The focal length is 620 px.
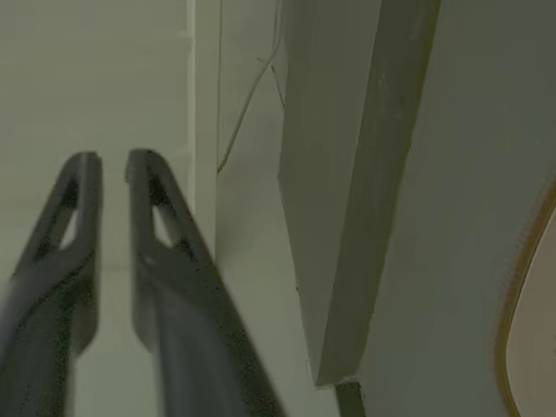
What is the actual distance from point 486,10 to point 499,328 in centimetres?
33.1

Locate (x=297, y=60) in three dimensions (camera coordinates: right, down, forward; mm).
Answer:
(32, -231, 991)

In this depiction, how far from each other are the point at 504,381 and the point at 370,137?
0.373 m

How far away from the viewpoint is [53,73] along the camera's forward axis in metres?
1.007

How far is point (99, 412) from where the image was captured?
1029mm

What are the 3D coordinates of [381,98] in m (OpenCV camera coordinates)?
(0.125, -0.138, 0.817)

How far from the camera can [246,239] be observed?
45.26 inches

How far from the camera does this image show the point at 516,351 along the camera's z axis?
1.816ft

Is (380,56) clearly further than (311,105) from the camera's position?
No

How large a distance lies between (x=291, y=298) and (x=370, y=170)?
0.366m

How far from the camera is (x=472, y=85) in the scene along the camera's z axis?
2.417 ft

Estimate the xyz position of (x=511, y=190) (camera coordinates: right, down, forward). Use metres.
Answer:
(0.230, -0.022, 0.721)

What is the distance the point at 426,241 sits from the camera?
893 mm

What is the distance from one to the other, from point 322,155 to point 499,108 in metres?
0.307

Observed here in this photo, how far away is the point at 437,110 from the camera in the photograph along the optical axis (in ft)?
2.651

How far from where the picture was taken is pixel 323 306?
3.498 feet

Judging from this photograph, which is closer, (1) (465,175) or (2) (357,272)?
(1) (465,175)

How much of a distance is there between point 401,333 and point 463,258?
22.5 centimetres

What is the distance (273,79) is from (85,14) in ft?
1.145

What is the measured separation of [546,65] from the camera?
2.083 ft
